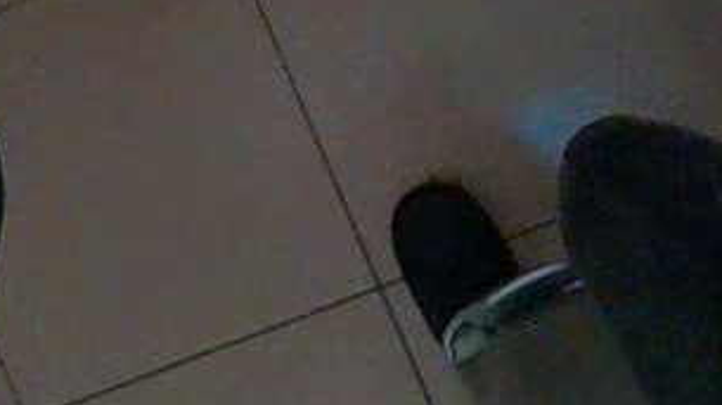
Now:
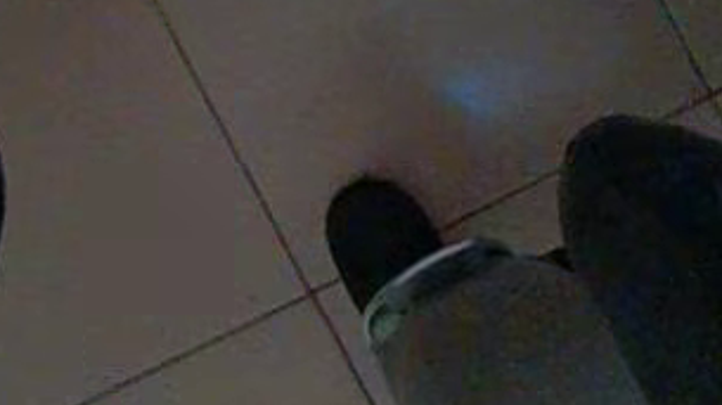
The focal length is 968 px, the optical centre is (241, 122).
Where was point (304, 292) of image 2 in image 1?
[371, 287]
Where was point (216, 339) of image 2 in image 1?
[280, 326]
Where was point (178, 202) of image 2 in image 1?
[255, 186]
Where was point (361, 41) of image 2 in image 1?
[451, 40]
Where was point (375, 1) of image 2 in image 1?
[469, 2]
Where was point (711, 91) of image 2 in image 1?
out of view
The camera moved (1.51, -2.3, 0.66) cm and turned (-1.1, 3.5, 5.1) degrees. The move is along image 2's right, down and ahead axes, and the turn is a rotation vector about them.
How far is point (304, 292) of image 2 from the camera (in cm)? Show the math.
In image 1: (371, 287)
Lens distortion: small
With the camera's turn undone = (371, 287) rotated by (1.1, -3.5, -5.1) degrees = (324, 257)
Parallax in y = 257 − 292 = -35 px
Pixels from centre = 257 − 122 = 135 px
Depth = (focal length × move down − pixels from centre × move ahead) ÷ parallax = (968 × (-2.3) − 135 × 0.66) ÷ (-35) = (-2226.4 − 89.1) ÷ (-35) = -2315.5 ÷ (-35) = 66.2 cm
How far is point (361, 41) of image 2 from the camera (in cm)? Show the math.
In image 1: (451, 40)
Lens distortion: small
With the camera's turn undone = (451, 40) rotated by (1.1, -3.5, -5.1) degrees = (381, 7)
Parallax in y = 7 − 41 = -34 px
Pixels from centre = 7 − 122 = -115 px
Depth = (focal length × move down − pixels from centre × move ahead) ÷ parallax = (968 × (-2.3) − (-115) × 0.66) ÷ (-34) = (-2226.4 − (-75.9)) ÷ (-34) = -2150.5 ÷ (-34) = 63.2 cm
